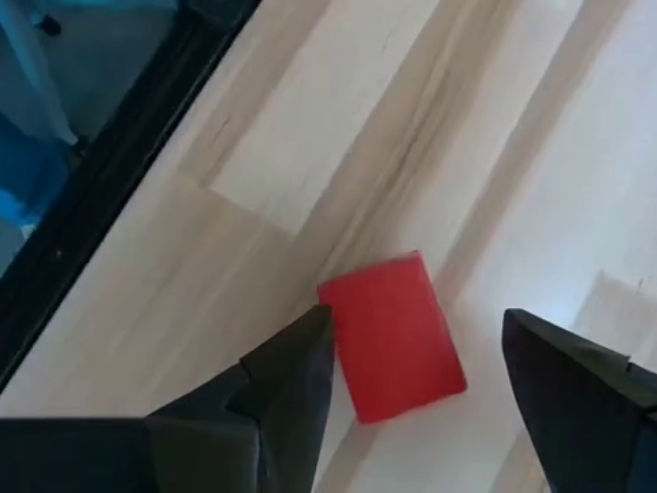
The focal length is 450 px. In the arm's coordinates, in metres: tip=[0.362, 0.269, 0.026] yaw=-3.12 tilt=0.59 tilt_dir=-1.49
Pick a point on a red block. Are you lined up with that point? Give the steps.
Red block: at (392, 336)
Spot straight below the gripper: (420, 326)
Error right in the picture ≈ -0.007 m
Error up in the picture ≈ -0.002 m
Picture right, in the arm's axes = (cos(yaw), sin(yaw)) = (cos(-3.12), sin(-3.12)) = (-1.000, -0.022)
Picture up, in the arm's axes = (-sin(yaw), cos(yaw)) = (0.022, -1.000)
Move = error right * picture right + error up * picture up = -0.007 * (-1.000, -0.022) + (-0.002) * (0.022, -1.000) = (0.007, 0.002) m
New position = tip + move = (0.362, 0.269) + (0.007, 0.002) = (0.369, 0.271) m
Length of the move = sqrt(0.007^2 + 0.002^2) = 0.007 m
Lined up (within 0.02 m)? 0.007 < 0.02, so yes
